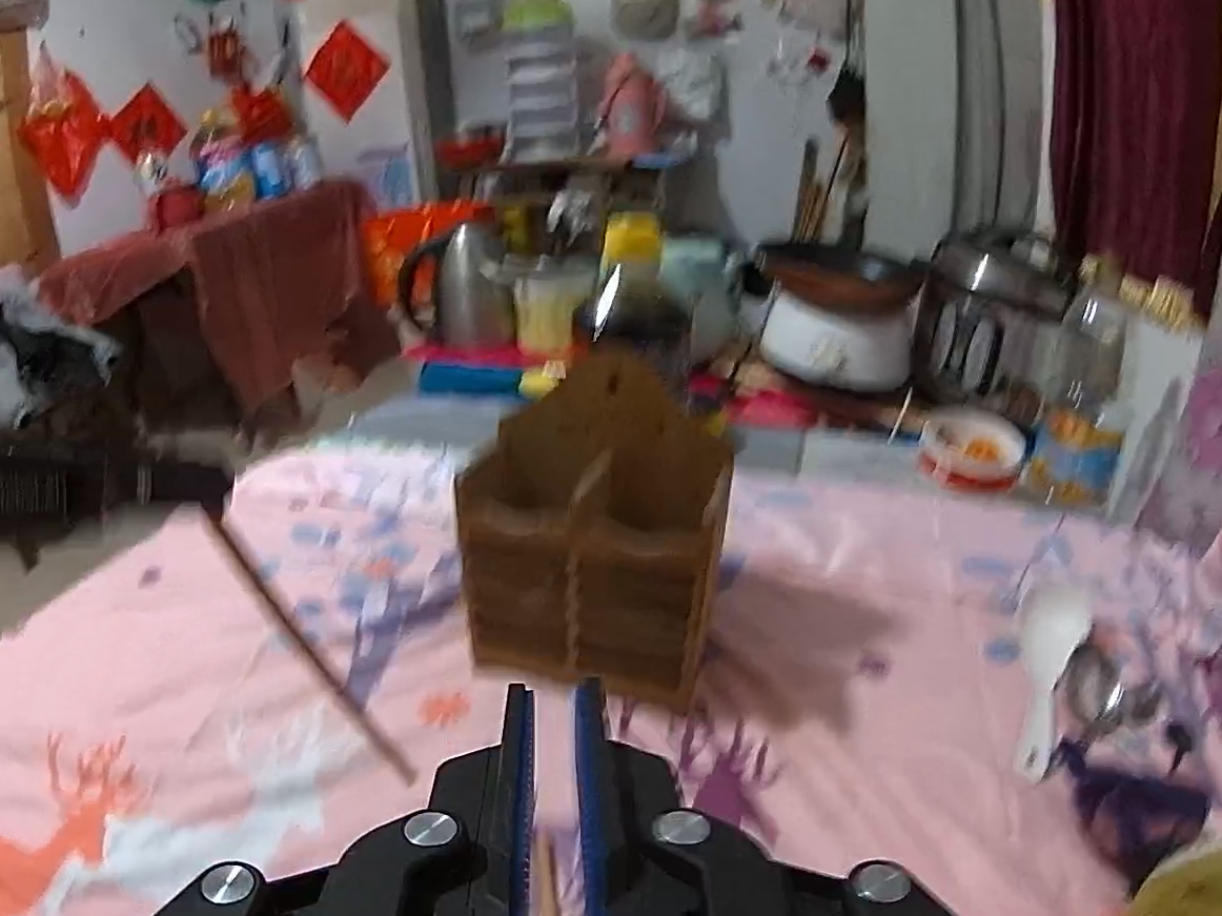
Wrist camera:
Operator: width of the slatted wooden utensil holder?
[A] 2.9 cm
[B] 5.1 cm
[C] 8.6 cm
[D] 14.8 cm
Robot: [D]
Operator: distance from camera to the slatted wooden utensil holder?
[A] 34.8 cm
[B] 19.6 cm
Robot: [A]
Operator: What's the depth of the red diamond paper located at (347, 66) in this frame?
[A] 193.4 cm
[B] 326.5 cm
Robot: [A]
